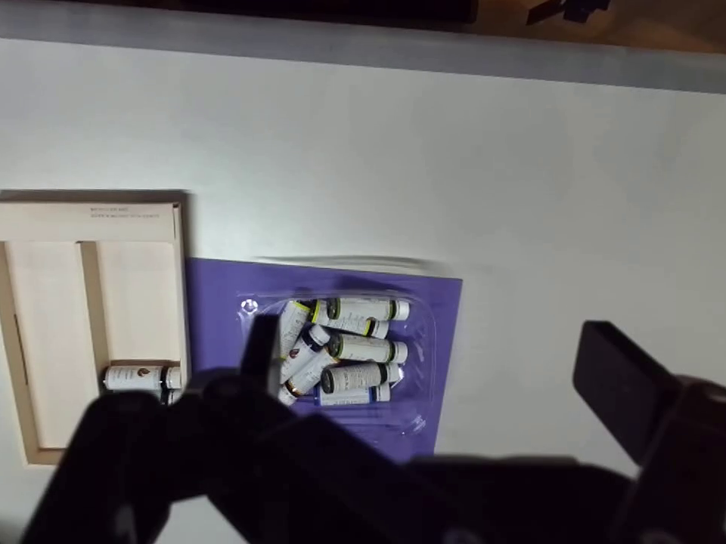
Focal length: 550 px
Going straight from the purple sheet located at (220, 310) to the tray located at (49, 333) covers 176 mm.
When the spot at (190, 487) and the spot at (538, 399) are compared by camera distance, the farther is the spot at (538, 399).
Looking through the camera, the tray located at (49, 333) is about 546 mm away.
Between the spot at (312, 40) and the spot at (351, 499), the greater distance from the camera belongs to the spot at (312, 40).
